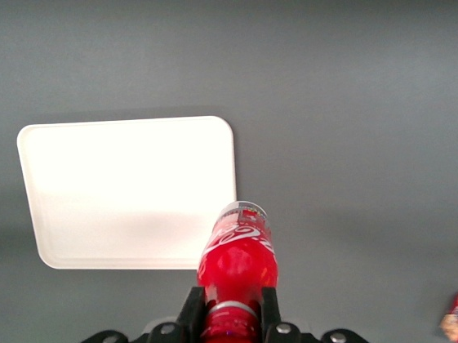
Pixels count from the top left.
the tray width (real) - 27.1 centimetres
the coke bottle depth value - 18.2 centimetres
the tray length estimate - 38.2 centimetres
